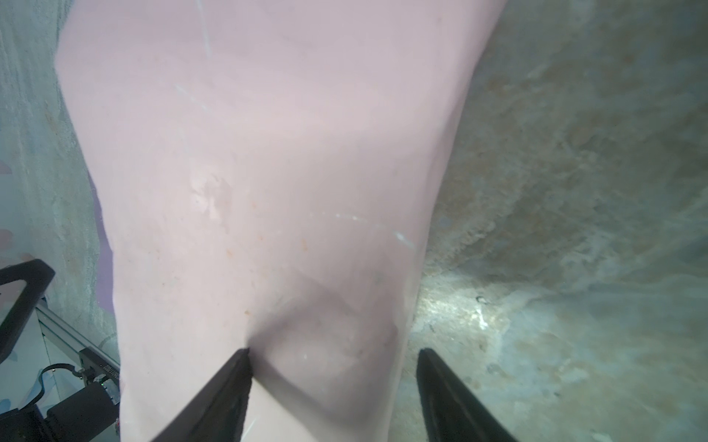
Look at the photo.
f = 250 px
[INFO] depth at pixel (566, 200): 102 mm
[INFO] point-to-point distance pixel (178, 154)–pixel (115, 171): 33 mm
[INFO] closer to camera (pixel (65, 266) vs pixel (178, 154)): Pixel (178, 154)
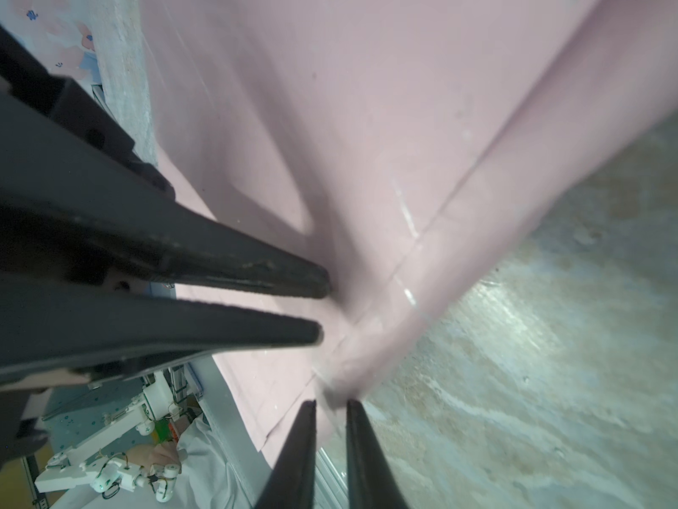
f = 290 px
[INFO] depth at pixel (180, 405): 934 mm
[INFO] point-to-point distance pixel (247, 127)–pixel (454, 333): 128 mm
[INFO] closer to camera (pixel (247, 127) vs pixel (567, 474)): Pixel (247, 127)
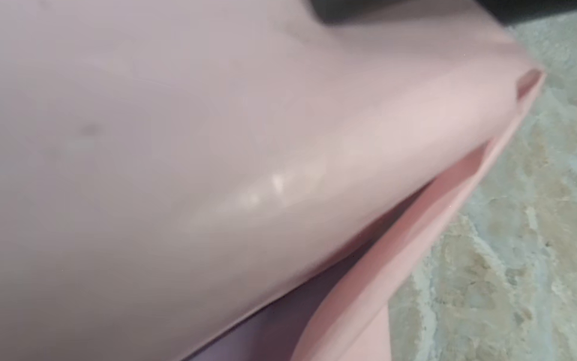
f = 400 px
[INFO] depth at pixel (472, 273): 137 mm
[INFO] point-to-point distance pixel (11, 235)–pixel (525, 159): 186 mm
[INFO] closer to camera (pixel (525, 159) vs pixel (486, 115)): Pixel (486, 115)
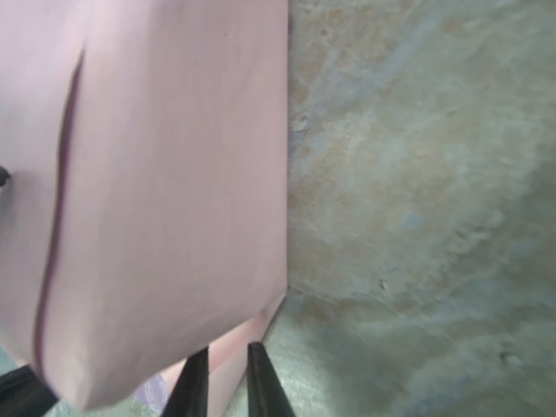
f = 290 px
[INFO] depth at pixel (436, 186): 101 mm
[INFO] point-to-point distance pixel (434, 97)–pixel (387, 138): 18 mm
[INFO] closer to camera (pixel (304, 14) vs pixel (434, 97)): Pixel (434, 97)
